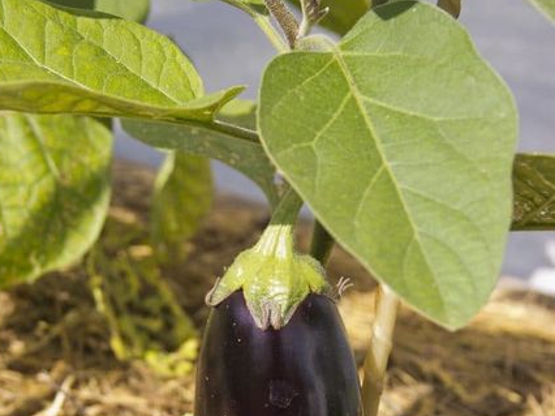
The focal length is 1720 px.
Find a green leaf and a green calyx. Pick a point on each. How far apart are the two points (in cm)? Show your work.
Green leaf: at (401, 153), depth ≈ 77.1 cm
Green calyx: at (271, 278), depth ≈ 86.5 cm
Difference across the image ≈ 8.1 cm
Depth difference = 86.5 - 77.1 = 9.4 cm
Straight-line distance = √(difference across the image² + depth difference²) = √(8.1² + 9.4²) = 12.4 cm
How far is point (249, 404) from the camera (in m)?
0.87
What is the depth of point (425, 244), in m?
0.74
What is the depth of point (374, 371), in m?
0.95
